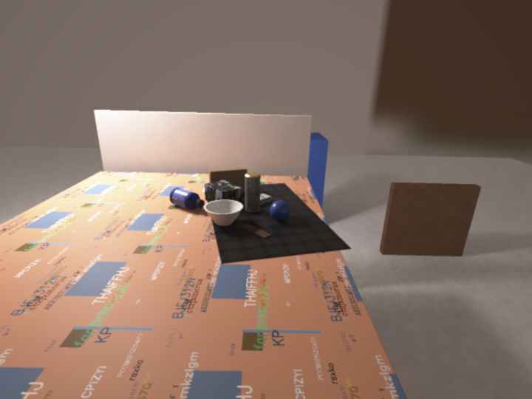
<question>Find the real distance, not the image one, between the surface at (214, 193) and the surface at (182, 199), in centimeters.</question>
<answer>11.6</answer>
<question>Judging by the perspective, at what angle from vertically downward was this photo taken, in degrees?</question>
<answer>70</answer>
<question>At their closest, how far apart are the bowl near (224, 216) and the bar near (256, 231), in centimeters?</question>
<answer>3.1</answer>
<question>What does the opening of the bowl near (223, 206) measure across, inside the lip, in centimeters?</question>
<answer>11.3</answer>
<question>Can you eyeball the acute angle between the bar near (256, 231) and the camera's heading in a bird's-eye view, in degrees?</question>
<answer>46</answer>
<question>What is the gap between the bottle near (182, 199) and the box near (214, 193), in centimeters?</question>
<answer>4.8</answer>
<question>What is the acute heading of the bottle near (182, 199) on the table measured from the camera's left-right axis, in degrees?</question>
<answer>34</answer>
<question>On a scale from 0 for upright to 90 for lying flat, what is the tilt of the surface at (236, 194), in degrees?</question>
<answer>0</answer>
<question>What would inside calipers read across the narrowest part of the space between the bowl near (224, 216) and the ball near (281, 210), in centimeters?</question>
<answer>9.0</answer>
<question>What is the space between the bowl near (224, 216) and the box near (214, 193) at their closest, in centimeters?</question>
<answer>4.6</answer>
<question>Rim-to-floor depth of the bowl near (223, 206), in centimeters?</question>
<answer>5.1</answer>
